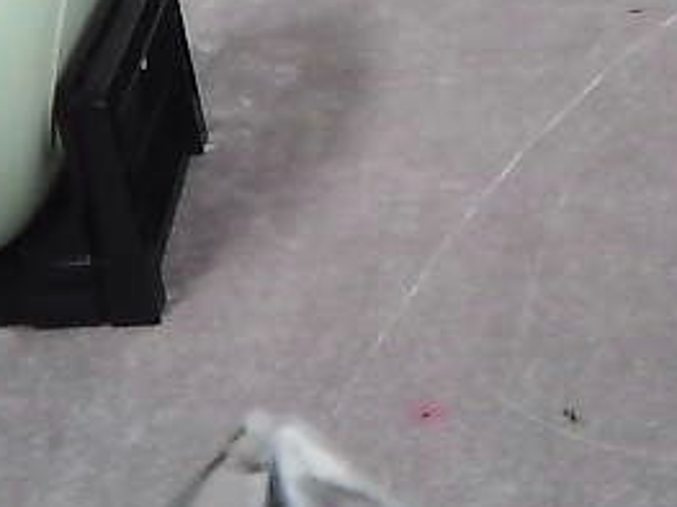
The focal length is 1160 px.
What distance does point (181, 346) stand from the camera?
0.351 m

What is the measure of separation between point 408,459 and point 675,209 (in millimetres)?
135

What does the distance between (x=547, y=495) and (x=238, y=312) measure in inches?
4.66

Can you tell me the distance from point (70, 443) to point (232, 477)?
21.9cm

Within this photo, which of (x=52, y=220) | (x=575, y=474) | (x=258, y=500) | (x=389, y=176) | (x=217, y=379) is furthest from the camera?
(x=389, y=176)

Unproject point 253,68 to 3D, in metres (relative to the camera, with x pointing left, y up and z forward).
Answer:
(0.037, 0.081, 0.506)

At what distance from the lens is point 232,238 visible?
0.397 metres

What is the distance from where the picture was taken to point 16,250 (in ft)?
1.179

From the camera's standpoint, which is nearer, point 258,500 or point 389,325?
point 258,500

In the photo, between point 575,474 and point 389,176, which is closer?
point 575,474

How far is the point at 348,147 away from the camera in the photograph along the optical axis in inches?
17.20

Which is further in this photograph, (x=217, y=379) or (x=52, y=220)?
(x=52, y=220)

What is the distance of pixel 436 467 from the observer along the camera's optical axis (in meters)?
0.298

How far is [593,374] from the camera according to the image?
1.049 ft

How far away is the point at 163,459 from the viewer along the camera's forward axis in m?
0.312

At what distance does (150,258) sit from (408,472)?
11.2 cm

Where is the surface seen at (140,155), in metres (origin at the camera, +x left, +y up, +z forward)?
(0.062, 0.031, 0.359)

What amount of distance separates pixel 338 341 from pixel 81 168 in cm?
9.1

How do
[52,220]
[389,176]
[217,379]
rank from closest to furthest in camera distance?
[217,379]
[52,220]
[389,176]

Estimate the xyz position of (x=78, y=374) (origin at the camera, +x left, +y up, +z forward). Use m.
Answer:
(0.078, -0.036, 0.345)

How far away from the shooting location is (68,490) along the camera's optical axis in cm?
30.6

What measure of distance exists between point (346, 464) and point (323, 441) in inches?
0.45

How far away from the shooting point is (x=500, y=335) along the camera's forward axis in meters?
0.337
